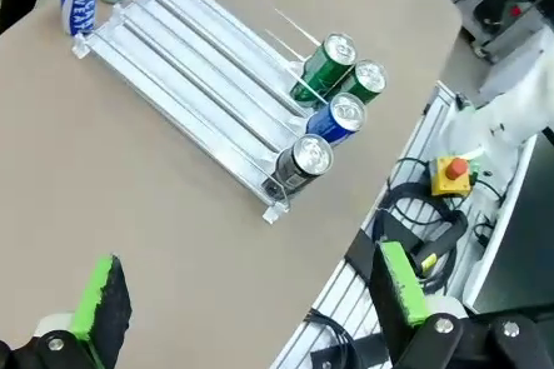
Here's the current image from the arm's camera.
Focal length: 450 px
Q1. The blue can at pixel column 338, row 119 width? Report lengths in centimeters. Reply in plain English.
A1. A grasp on the blue can at pixel column 338, row 119 requires a jaw opening of about 4.7 cm.

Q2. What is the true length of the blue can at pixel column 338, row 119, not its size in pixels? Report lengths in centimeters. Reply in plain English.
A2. The real-world length of the blue can at pixel column 338, row 119 comes to approximately 6.8 cm.

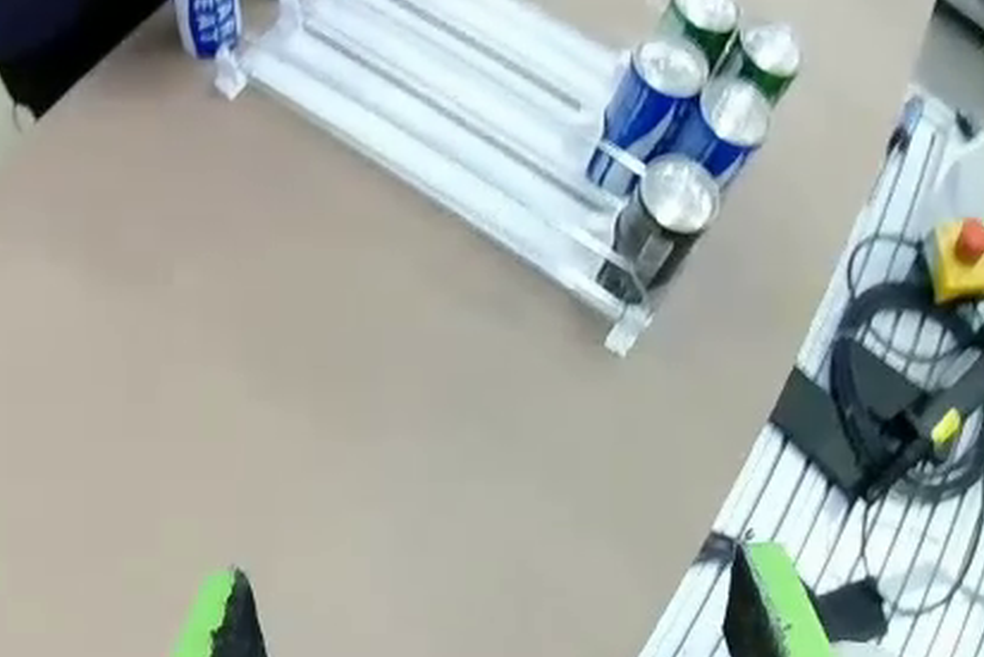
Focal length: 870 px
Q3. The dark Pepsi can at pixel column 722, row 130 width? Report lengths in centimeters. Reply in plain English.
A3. A grasp on the dark Pepsi can at pixel column 722, row 130 requires a jaw opening of about 4.6 cm.

